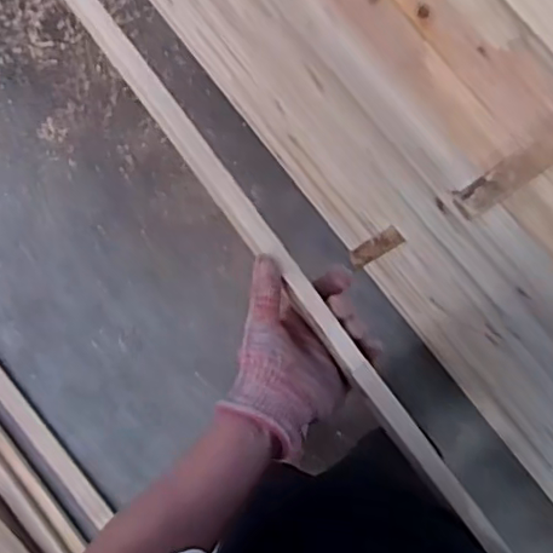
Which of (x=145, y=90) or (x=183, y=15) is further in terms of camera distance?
(x=183, y=15)

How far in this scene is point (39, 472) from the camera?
1394mm

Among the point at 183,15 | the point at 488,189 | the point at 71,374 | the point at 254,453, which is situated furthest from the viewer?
the point at 71,374

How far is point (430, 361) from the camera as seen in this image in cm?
130.6

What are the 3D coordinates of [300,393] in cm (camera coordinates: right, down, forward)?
(1.8, 9.0, 53.0)

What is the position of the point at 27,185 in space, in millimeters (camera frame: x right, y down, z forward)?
(-538, -196, 1495)

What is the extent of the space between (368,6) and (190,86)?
0.921 m

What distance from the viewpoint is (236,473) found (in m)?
0.497

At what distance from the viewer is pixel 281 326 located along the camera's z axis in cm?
56.4

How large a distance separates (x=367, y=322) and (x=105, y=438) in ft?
1.929

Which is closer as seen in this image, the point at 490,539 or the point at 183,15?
the point at 490,539

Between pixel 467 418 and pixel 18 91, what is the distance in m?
1.168

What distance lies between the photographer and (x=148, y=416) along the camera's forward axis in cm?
143.7

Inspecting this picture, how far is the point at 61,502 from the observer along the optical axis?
1.379 m

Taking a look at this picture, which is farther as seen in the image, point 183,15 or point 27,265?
point 27,265

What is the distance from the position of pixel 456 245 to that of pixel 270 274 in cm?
30.0

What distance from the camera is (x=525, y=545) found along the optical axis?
1283 millimetres

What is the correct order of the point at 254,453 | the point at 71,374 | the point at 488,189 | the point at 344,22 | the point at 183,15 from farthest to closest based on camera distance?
the point at 71,374 → the point at 183,15 → the point at 344,22 → the point at 488,189 → the point at 254,453

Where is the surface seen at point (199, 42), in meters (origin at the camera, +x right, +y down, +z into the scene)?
(-0.143, -0.429, 1.299)

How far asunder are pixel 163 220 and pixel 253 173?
0.216m

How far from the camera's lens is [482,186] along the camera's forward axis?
0.590 metres

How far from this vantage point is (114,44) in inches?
23.60

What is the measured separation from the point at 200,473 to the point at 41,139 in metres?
1.198
